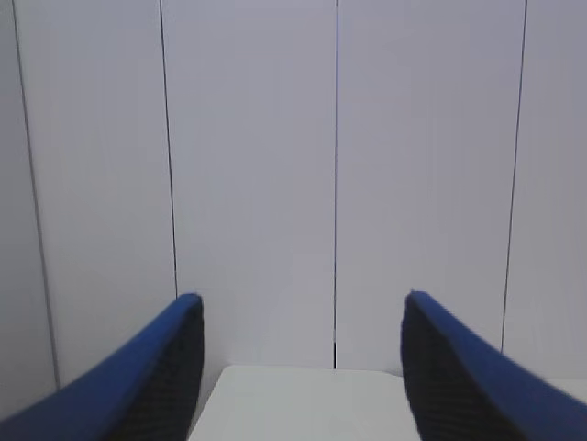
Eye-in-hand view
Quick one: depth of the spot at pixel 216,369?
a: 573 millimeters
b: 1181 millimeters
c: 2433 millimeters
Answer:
b: 1181 millimeters
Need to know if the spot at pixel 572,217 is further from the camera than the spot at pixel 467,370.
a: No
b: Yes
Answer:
b: Yes
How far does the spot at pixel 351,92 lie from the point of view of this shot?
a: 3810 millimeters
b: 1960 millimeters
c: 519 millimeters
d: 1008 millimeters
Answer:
d: 1008 millimeters
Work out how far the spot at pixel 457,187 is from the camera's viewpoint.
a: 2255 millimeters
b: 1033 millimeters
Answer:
b: 1033 millimeters
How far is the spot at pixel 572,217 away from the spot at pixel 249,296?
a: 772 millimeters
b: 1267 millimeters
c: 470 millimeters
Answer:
a: 772 millimeters
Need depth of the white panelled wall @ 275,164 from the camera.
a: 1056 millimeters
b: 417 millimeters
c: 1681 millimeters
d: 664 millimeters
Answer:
a: 1056 millimeters
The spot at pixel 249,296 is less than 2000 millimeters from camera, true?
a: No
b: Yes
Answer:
b: Yes
